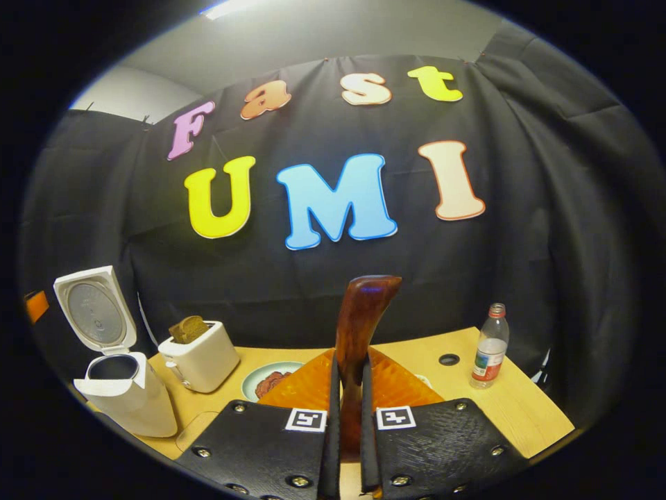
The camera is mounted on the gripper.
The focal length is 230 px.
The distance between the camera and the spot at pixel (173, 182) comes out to 74.4 centimetres.
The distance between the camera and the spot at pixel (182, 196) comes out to 73.8 centimetres.
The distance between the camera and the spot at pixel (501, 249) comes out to 54.7 centimetres.
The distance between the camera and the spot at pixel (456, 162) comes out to 56.6 centimetres.
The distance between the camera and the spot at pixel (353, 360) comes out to 10.6 centimetres.
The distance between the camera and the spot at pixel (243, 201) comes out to 69.7 centimetres.
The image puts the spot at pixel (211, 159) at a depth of 71.5 centimetres.
